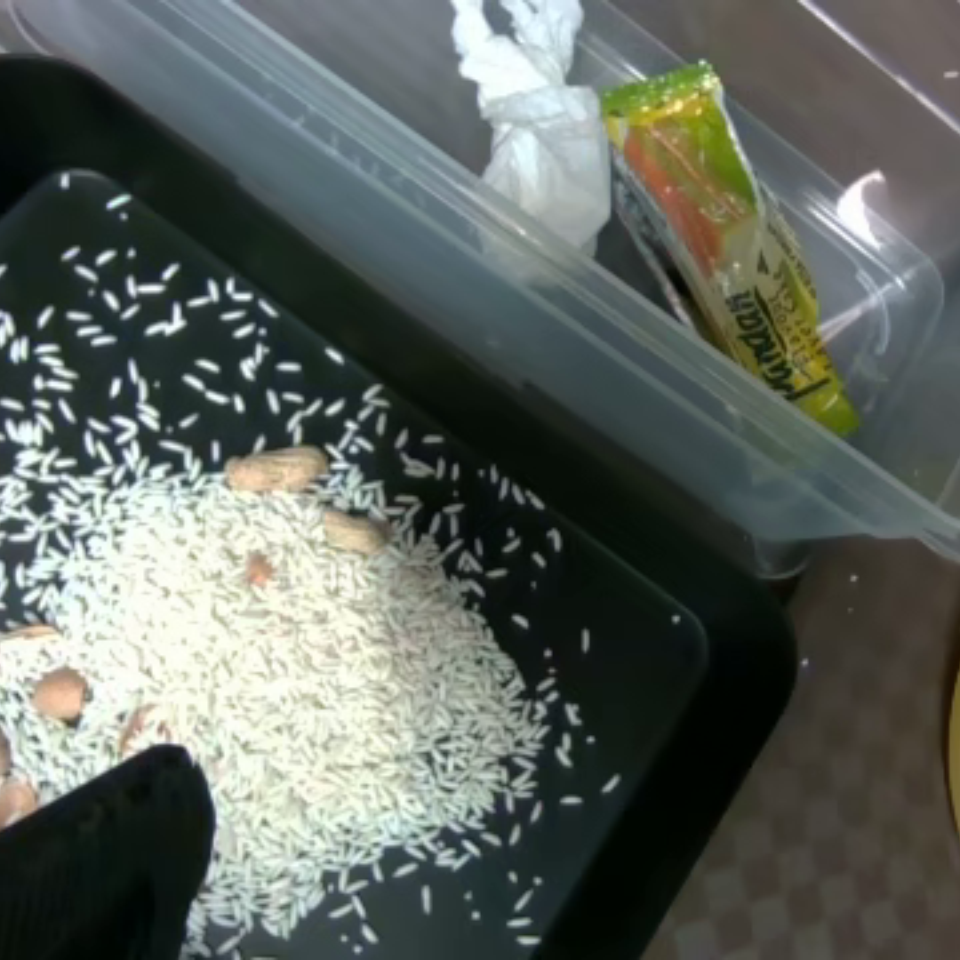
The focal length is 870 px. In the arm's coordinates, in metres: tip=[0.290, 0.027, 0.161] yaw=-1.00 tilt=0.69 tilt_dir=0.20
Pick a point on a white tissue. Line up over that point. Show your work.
White tissue: pixel (548, 169)
Where the gripper would land: (419, 695)
Offset right in the picture ≈ 0.027 m
Offset up in the picture ≈ 0.151 m
Picture right, in the arm's axes = (cos(yaw), sin(yaw)) = (cos(-1.00), sin(-1.00)) = (0.540, -0.841)
Picture up, in the arm's axes = (-sin(yaw), cos(yaw)) = (0.841, 0.540)
Move = offset right * picture right + offset up * picture up = 0.027 * (0.540, -0.841) + 0.151 * (0.841, 0.540) = (0.142, 0.059) m
New position = tip + move = (0.290, 0.027) + (0.142, 0.059) = (0.432, 0.086) m
Length of the move = sqrt(0.142^2 + 0.059^2) = 0.154 m
Lined up to begin with (within 0.02 m)? 0.154 >= 0.02, so no
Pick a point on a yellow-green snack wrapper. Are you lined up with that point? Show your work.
Yellow-green snack wrapper: pixel (726, 238)
Where the gripper would land: (419, 695)
Offset right in the picture ≈ 0.089 m
Offset up in the picture ≈ 0.144 m
Picture right, in the arm's axes = (cos(yaw), sin(yaw)) = (cos(-1.00), sin(-1.00)) = (0.540, -0.841)
Picture up, in the arm's axes = (-sin(yaw), cos(yaw)) = (0.841, 0.540)
Move = offset right * picture right + offset up * picture up = 0.089 * (0.540, -0.841) + 0.144 * (0.841, 0.540) = (0.169, 0.003) m
New position = tip + move = (0.290, 0.027) + (0.169, 0.003) = (0.459, 0.030) m
Length of the move = sqrt(0.169^2 + 0.003^2) = 0.169 m
Lined up (within 0.02 m)? 0.169 >= 0.02, so no
